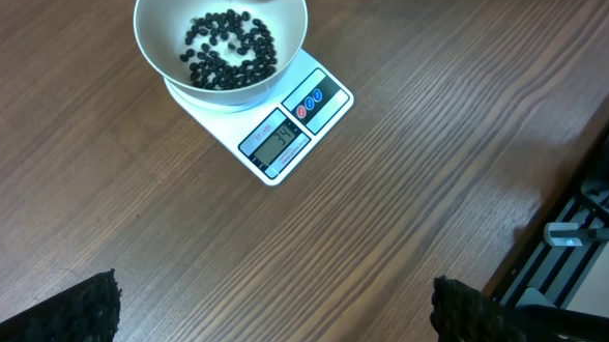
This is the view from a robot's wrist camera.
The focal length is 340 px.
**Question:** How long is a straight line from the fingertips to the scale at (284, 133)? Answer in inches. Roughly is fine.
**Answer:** 12 inches

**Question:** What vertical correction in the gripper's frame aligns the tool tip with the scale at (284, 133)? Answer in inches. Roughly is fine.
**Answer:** down by 2 inches

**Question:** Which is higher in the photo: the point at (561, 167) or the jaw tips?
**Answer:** the point at (561, 167)

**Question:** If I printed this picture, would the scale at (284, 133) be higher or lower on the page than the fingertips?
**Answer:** higher

